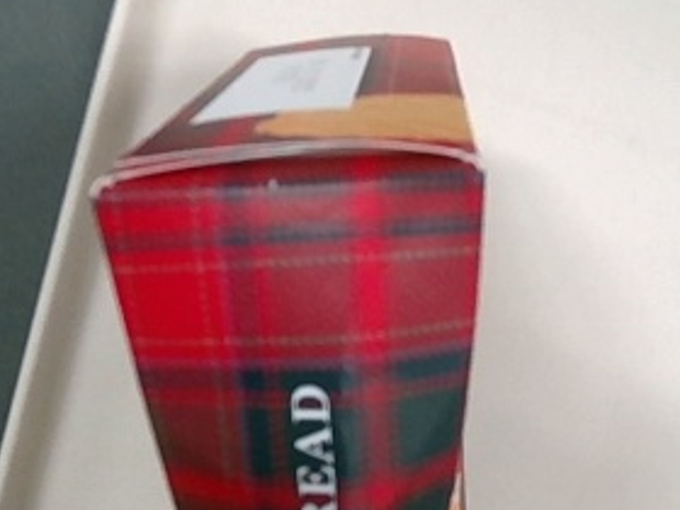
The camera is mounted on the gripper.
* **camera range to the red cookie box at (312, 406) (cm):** 9.8
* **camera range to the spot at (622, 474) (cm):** 24.7
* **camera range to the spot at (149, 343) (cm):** 10.1
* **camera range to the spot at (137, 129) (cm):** 23.9
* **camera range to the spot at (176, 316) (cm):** 9.7
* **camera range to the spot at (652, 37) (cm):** 23.6
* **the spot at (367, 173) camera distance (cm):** 9.1
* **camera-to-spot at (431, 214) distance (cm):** 9.5
